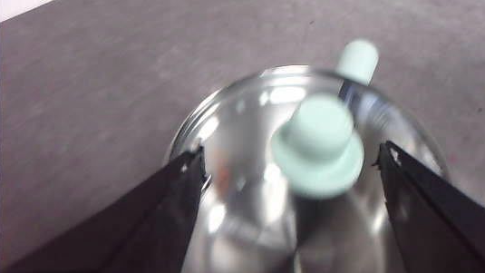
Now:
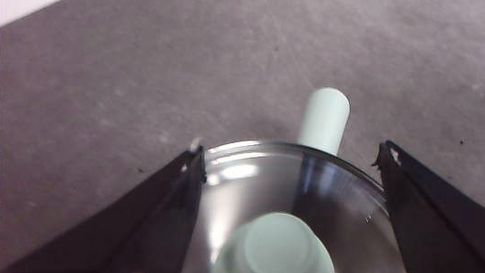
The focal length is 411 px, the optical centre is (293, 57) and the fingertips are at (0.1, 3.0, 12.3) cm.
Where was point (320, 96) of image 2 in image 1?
[353, 46]
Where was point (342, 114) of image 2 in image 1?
[372, 61]
